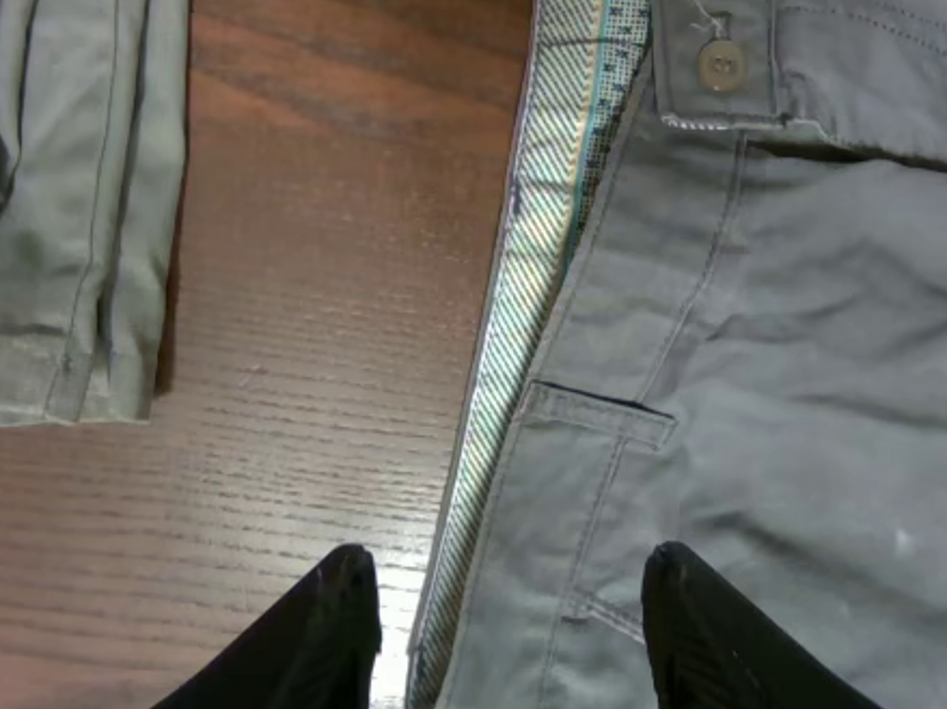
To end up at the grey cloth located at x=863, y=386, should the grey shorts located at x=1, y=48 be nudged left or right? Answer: right
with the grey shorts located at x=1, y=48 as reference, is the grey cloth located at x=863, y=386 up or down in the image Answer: down
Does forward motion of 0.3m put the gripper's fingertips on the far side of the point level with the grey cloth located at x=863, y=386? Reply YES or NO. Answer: YES.
